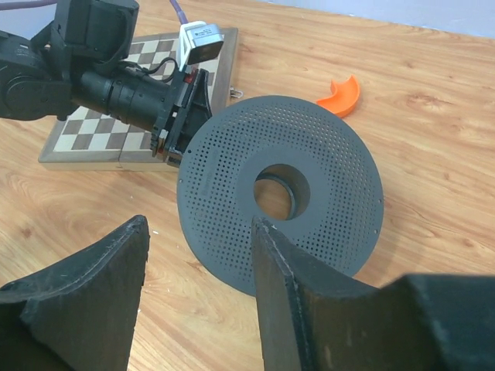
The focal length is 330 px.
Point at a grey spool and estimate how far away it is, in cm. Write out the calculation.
Location: (274, 138)
Edge pixels: (179, 211), (377, 172)
Apparent span = √((377 - 179)² + (211 - 172)²) = 202 px
Real span ≈ 19.0 cm
Depth = focal length · real span / apparent span = 330 · 19.0 / 202 = 31.0 cm
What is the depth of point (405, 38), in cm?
51.9
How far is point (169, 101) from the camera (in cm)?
33.7
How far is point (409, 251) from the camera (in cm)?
35.6
